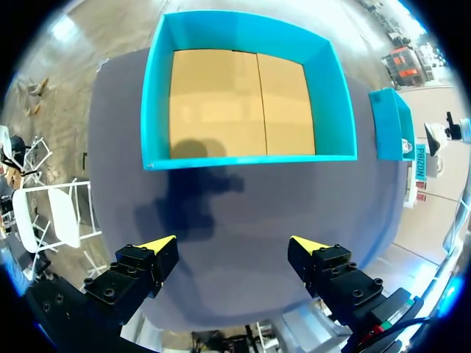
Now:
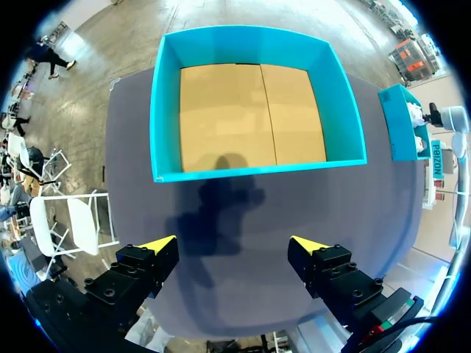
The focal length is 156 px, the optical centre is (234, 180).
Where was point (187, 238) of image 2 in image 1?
[171, 227]
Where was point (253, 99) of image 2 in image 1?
[247, 88]
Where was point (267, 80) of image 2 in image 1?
[262, 70]
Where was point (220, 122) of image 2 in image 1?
[211, 108]
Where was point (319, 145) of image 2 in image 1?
[309, 138]
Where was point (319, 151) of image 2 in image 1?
[309, 145]
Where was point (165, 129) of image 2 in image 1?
[156, 112]
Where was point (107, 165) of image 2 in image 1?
[90, 152]
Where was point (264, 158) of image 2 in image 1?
[255, 148]
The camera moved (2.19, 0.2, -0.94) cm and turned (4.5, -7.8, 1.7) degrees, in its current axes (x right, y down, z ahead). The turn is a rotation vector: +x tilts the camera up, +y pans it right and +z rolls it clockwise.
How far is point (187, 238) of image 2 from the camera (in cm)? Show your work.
Match in image 1: (171, 227)
Lens distortion: too large to triangulate
Depth ≈ 34.7 cm
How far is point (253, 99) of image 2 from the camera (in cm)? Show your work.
Match in image 1: (247, 88)
Lens distortion: too large to triangulate
Depth ≈ 33.3 cm
